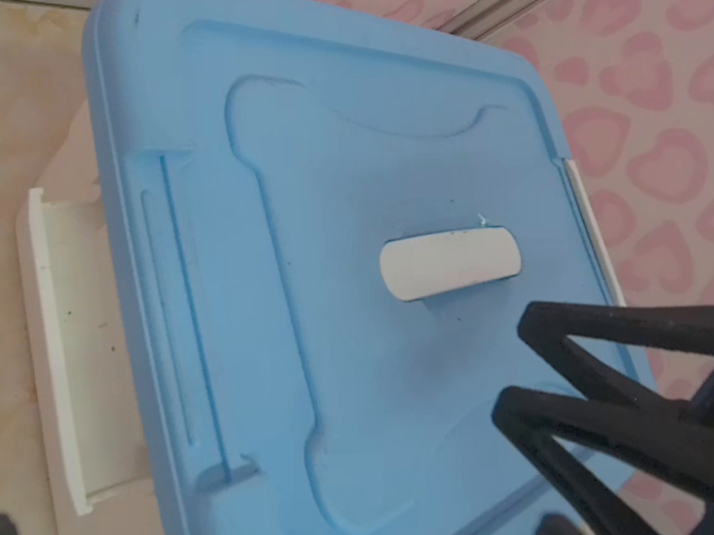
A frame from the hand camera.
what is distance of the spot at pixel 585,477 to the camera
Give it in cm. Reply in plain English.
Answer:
The depth at the spot at pixel 585,477 is 20.9 cm.
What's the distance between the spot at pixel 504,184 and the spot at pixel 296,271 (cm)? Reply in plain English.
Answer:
A string stretched from the spot at pixel 504,184 to the spot at pixel 296,271 would measure 17.4 cm.
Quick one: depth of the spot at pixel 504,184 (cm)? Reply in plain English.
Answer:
The spot at pixel 504,184 sits 36.6 cm from the camera.
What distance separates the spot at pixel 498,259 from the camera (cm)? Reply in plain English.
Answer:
The spot at pixel 498,259 lies at roughly 33.5 cm from the camera.
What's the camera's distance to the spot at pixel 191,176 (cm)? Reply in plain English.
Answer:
The depth of the spot at pixel 191,176 is 20.9 cm.
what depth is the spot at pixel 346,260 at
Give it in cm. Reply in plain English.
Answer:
In camera coordinates, the spot at pixel 346,260 has a depth of 25.3 cm.
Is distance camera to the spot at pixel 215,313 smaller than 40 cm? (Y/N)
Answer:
Y
